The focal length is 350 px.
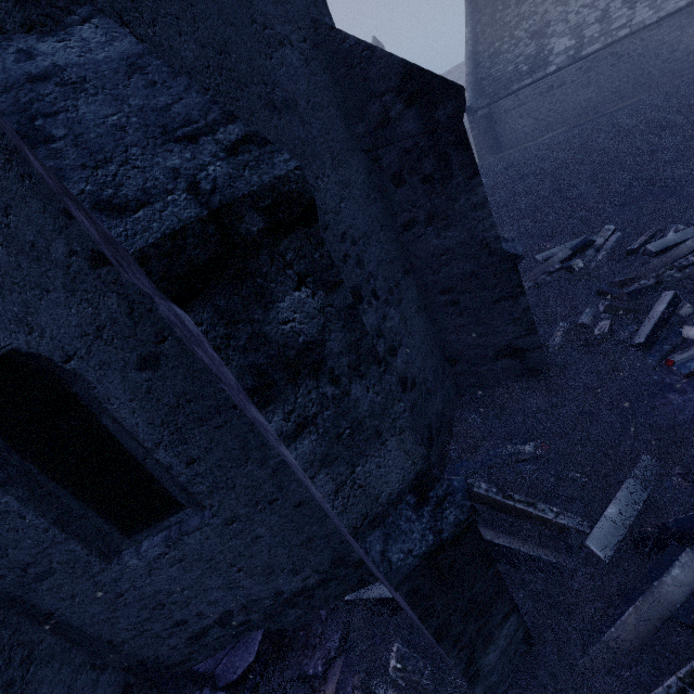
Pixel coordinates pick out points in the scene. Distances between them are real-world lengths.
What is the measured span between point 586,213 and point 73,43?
10514mm

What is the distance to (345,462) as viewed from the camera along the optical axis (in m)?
1.72

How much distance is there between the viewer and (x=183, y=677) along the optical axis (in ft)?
11.8

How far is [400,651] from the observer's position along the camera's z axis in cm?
305

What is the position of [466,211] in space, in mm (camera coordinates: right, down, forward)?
(1354, -1525, 3920)

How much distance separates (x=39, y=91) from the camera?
55.0 inches

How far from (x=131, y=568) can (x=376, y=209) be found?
4130 mm

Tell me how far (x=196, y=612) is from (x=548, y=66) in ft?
86.4

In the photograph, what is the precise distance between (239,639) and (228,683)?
355 mm

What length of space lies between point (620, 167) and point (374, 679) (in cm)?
1314

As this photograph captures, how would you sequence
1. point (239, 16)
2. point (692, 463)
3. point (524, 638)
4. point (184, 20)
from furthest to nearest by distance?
1. point (692, 463)
2. point (524, 638)
3. point (239, 16)
4. point (184, 20)

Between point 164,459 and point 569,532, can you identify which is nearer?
point 164,459

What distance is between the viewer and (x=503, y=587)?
2383 millimetres

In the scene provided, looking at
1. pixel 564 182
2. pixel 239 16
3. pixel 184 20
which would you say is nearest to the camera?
pixel 184 20

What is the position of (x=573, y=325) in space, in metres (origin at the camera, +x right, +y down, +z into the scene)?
(3.61, -0.34, 5.55)

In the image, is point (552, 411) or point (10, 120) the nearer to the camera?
point (10, 120)

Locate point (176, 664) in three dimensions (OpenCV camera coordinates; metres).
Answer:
(-1.77, 3.28, 3.59)

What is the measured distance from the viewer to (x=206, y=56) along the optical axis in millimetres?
2244

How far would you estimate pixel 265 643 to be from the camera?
3.56m

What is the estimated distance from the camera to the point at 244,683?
3.32 m

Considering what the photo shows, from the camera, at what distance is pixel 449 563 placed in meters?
2.06

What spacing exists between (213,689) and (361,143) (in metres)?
5.68

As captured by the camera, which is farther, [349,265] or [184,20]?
[349,265]
